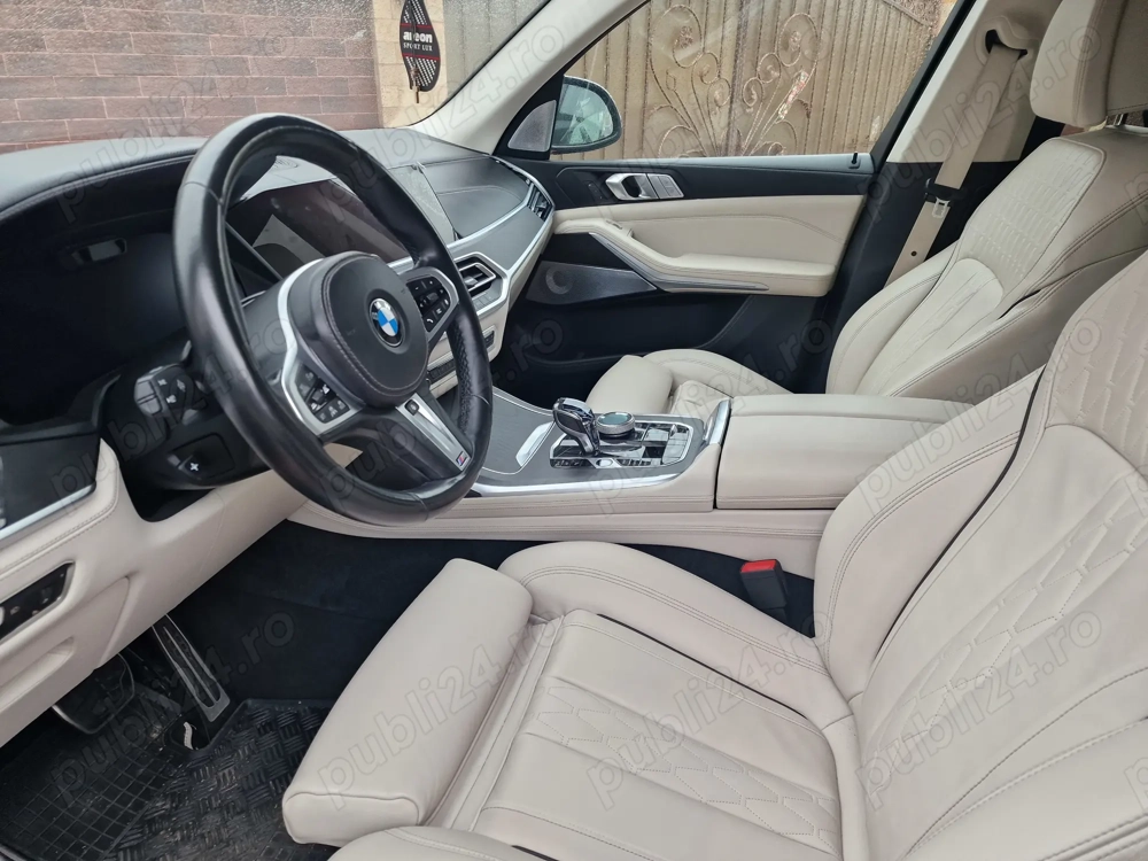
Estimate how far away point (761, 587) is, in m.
0.94
